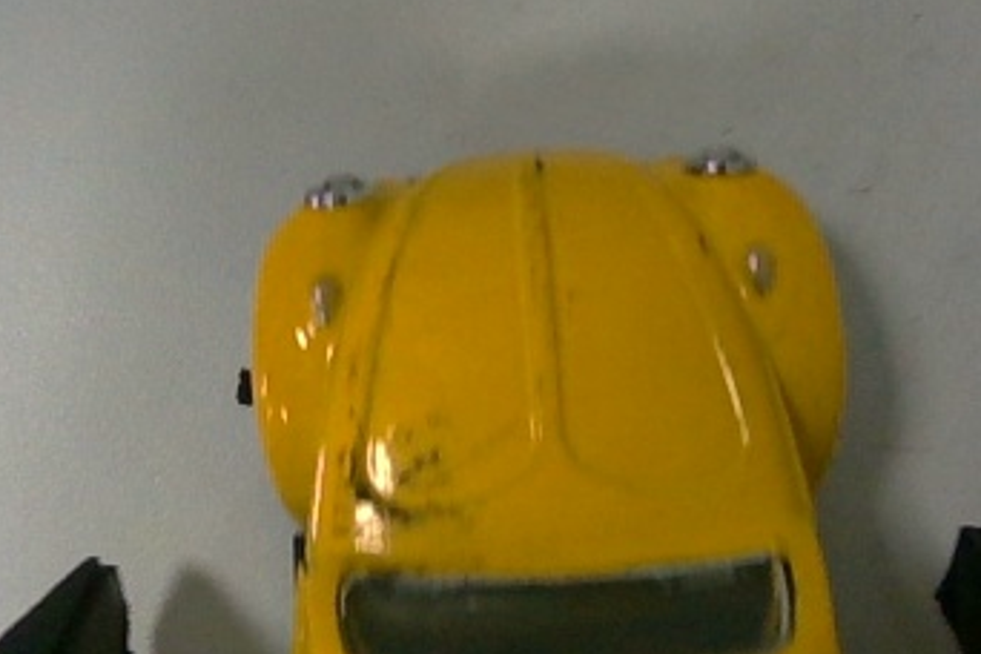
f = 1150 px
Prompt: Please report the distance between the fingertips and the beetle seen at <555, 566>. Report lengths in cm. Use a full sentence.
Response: The beetle seen at <555, 566> lies roughly 2.3 cm from the fingertips.

